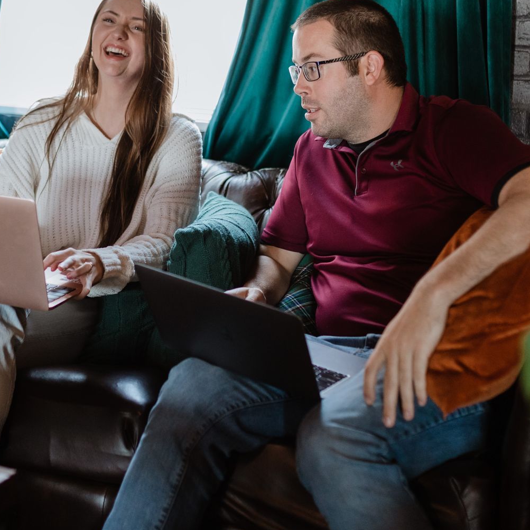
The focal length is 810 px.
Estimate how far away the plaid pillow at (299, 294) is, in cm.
177.3
